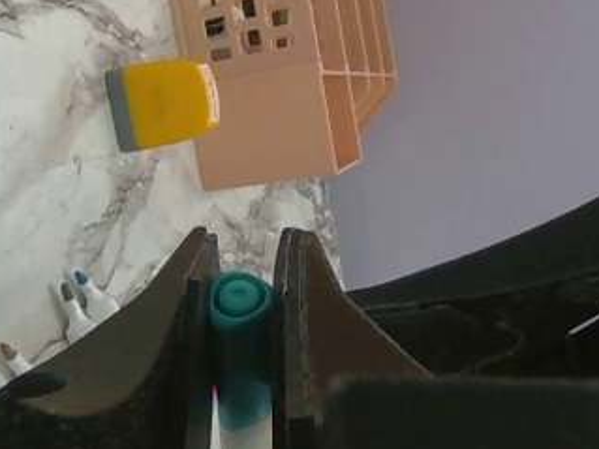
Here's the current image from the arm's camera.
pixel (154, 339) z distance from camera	91 mm.
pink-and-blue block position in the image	Can't see any pink-and-blue block.
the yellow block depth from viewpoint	363 mm.
